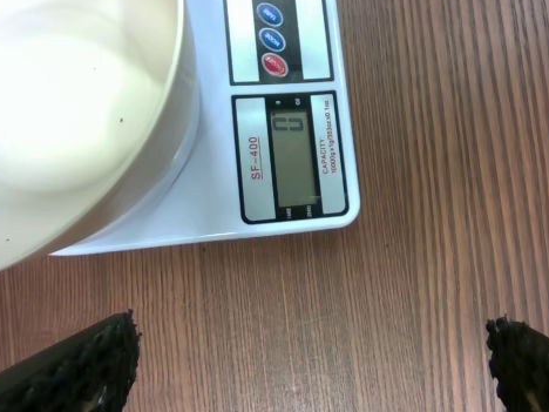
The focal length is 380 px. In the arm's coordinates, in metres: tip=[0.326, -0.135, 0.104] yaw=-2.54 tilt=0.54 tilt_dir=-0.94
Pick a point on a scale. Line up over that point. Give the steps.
Scale: at (266, 183)
Where the gripper would land: (325, 278)
Offset right in the image ~ -0.031 m
Offset up in the image ~ 0.050 m
Image right, in the arm's axes = (cos(yaw), sin(yaw)) = (cos(-2.54), sin(-2.54)) = (-0.824, -0.566)
Image up, in the arm's axes = (-sin(yaw), cos(yaw)) = (0.566, -0.824)
Move = offset right * image right + offset up * image up = -0.031 * (-0.824, -0.566) + 0.050 * (0.566, -0.824) = (0.054, -0.024) m
Goal = tip + move = (0.326, -0.135) + (0.054, -0.024) = (0.380, -0.159) m
Distance to move = sqrt(0.054**2 + (-0.024)**2) = 0.059 m
Lined up before moving (within 0.02 m)? 0.059 >= 0.02, so no
